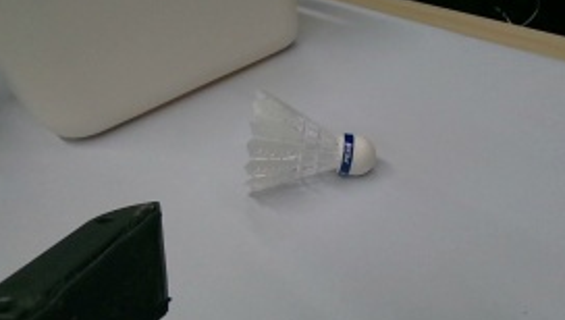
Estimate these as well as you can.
Operator: Under 40 cm from the camera, the surface at (277, 269)? Reply YES or NO.
Robot: YES
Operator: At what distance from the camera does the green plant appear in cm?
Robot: not in frame
Operator: Find the white shuttlecock and give the pixel.
Robot: (306, 154)
